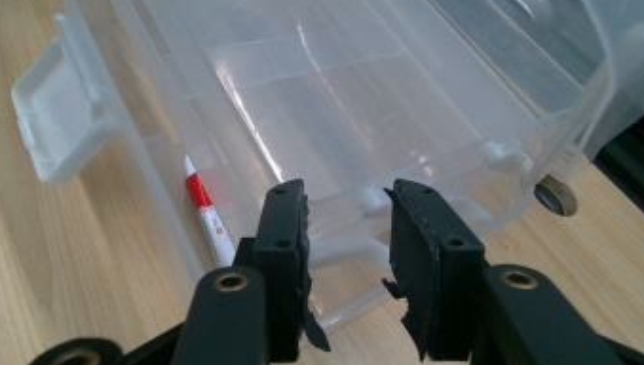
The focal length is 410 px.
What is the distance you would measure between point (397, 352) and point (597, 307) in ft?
0.59

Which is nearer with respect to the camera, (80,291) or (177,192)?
(80,291)

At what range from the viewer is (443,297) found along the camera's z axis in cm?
7.3

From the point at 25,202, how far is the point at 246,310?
0.796ft

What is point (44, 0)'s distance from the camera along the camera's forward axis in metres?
0.34

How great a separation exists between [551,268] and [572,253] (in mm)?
32

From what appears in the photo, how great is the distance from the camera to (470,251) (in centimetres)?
7.3

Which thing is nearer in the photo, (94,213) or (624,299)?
(94,213)

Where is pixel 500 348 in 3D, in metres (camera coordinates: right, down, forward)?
(0.026, 0.025, 0.061)

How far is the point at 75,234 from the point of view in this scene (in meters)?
0.24

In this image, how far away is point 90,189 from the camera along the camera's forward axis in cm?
25.5

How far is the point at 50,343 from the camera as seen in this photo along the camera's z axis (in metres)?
0.20

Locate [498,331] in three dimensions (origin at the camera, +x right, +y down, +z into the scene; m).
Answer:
(0.026, 0.022, 0.061)

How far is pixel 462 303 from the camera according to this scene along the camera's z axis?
7.3 centimetres

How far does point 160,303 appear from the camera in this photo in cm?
22.9

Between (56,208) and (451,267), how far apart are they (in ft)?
0.82

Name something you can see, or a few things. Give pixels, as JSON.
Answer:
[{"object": "red-and-white pen", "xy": [209, 215]}]

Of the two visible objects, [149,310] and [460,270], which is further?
[149,310]
